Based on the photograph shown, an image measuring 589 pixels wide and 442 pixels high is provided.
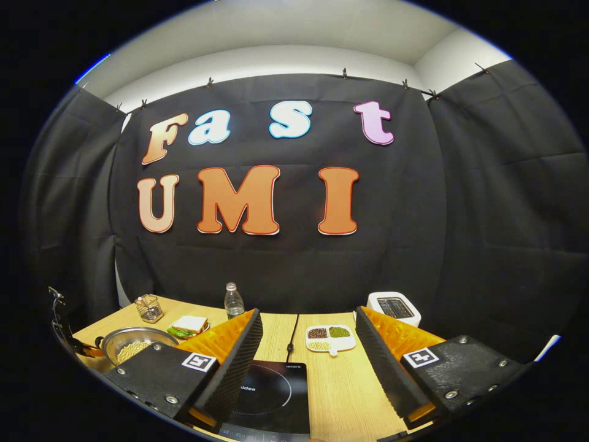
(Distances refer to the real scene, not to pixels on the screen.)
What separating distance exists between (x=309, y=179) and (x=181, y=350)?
2.498ft

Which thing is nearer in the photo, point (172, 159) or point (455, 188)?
point (455, 188)

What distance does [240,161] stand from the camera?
0.775 metres

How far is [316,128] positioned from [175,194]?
2.349 feet

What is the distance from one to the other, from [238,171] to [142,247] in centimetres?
70.3

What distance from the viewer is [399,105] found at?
74.7cm

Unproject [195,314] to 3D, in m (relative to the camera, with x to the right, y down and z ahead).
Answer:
(-0.426, 0.439, 0.666)

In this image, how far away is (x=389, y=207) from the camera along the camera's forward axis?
760mm

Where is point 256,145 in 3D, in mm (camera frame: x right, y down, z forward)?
(-163, -363, 773)

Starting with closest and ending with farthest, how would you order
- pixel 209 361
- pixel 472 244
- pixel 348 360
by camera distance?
pixel 209 361
pixel 348 360
pixel 472 244

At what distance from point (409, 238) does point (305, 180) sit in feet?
1.752

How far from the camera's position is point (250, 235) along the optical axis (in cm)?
78.9

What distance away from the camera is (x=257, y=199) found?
77.6 centimetres

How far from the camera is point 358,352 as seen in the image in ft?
1.417

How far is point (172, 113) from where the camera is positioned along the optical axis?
797 mm

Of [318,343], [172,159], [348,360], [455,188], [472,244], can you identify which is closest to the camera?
[348,360]

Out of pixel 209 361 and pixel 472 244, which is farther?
pixel 472 244

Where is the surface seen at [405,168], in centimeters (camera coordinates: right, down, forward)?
(49.3, -27.2, 75.3)

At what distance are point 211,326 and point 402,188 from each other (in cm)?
100.8

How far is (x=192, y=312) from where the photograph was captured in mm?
679

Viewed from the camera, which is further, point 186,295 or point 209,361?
point 186,295

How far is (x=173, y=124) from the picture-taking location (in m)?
0.785

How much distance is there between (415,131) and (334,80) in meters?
0.510
